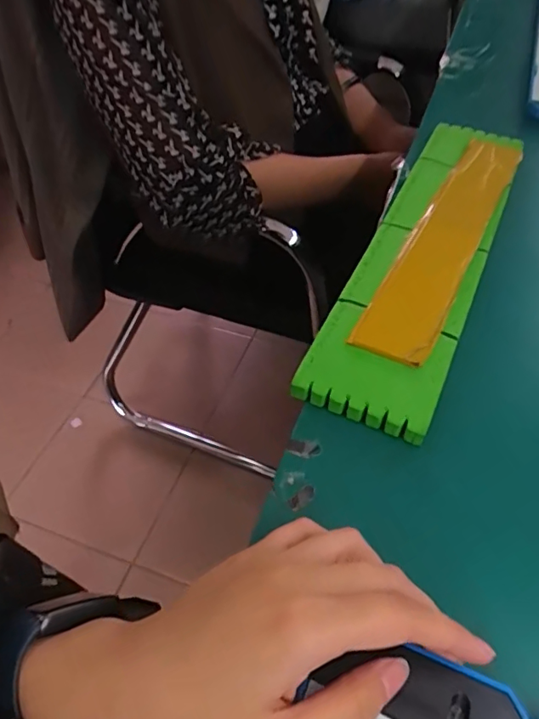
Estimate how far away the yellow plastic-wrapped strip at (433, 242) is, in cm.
39.9
